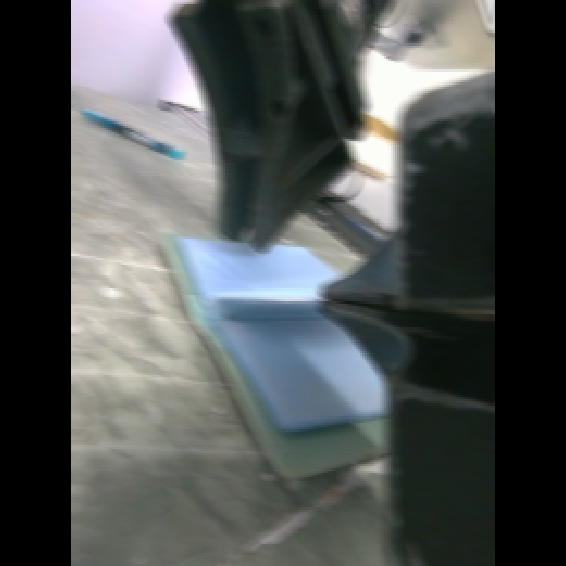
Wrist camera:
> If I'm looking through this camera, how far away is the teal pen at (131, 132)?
That's 36.5 centimetres.
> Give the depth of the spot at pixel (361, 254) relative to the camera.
33.0 centimetres from the camera.
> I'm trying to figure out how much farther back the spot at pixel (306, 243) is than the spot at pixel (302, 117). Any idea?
Something like 11.7 centimetres.
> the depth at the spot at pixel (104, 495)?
The depth is 9.2 centimetres.
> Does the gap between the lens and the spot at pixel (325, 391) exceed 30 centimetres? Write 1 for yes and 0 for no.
0
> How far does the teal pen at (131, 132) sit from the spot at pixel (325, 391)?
Around 34.6 centimetres.
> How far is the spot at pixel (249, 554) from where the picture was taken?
About 9.3 centimetres from the camera.
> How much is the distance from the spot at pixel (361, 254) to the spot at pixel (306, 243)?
Roughly 6.0 centimetres.
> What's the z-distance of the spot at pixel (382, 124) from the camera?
Maybe 96.4 centimetres.
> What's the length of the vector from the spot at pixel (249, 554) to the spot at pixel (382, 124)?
roughly 104.9 centimetres
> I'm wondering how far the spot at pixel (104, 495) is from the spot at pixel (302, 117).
roughly 18.2 centimetres
